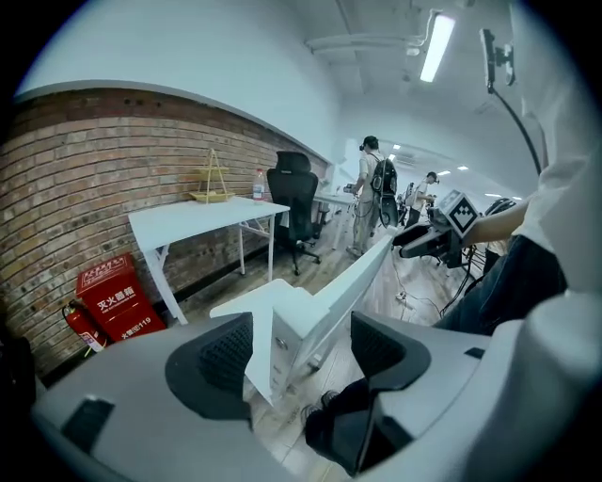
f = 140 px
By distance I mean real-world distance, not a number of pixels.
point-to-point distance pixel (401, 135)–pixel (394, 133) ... 0.4 ft
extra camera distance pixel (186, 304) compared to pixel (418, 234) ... 1.9 ft
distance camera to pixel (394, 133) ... 6.9 ft
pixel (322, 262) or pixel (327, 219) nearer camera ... pixel (322, 262)
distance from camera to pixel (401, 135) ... 6.7 ft
